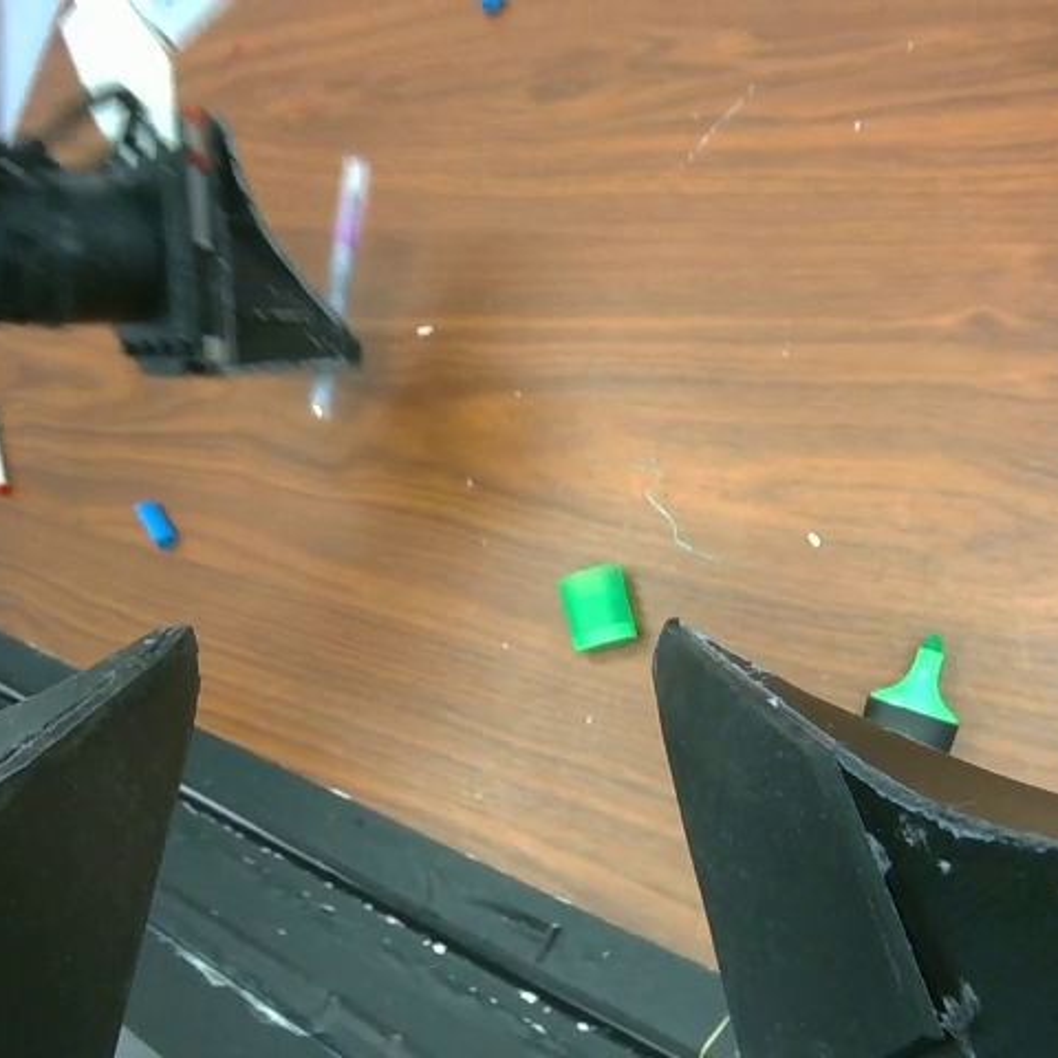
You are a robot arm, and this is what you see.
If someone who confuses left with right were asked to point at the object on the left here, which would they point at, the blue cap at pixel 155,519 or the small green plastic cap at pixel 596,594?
The small green plastic cap

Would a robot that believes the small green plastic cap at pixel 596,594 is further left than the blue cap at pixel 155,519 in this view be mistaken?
Yes

